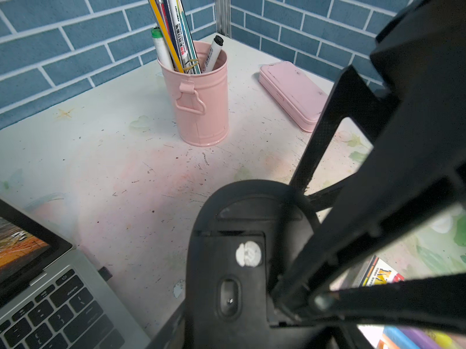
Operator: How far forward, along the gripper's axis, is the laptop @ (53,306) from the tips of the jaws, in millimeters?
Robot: 63 millimeters
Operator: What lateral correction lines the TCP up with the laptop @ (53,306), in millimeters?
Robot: left by 207 millimeters
